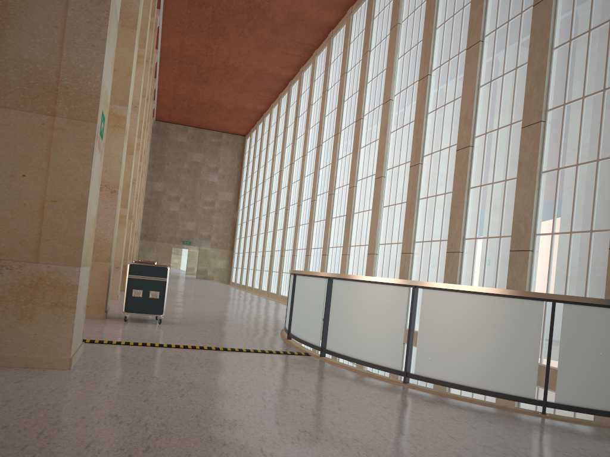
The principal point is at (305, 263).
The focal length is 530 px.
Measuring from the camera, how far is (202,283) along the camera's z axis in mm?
47211

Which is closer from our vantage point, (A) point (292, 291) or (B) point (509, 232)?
(A) point (292, 291)

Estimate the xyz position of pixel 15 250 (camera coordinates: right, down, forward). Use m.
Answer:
(-3.98, -0.17, 7.26)

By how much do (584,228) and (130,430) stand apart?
37.6 ft

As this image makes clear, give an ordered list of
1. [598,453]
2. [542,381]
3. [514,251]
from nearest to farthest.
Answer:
[598,453]
[542,381]
[514,251]

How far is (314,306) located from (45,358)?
5650 mm

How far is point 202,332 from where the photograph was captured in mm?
12945

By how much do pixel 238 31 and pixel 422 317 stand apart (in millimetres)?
31548

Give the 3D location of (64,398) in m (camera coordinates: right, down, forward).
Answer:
(-2.72, 1.53, 5.96)

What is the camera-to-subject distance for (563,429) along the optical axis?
6.90 metres

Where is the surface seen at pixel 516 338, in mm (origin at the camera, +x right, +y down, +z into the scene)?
(3161, 1125, 7869)

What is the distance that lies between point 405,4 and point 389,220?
9.79 metres

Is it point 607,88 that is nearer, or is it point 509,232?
point 607,88

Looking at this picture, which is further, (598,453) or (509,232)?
(509,232)

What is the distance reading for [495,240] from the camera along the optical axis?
1573 centimetres

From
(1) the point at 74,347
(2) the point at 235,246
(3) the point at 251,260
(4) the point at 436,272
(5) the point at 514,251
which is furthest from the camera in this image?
(2) the point at 235,246

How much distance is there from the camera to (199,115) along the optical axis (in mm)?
55770

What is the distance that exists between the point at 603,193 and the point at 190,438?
11158 millimetres

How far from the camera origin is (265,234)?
4581 centimetres

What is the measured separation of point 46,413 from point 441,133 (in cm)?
1721

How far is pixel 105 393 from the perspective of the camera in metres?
6.37

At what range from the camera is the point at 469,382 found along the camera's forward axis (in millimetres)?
8195
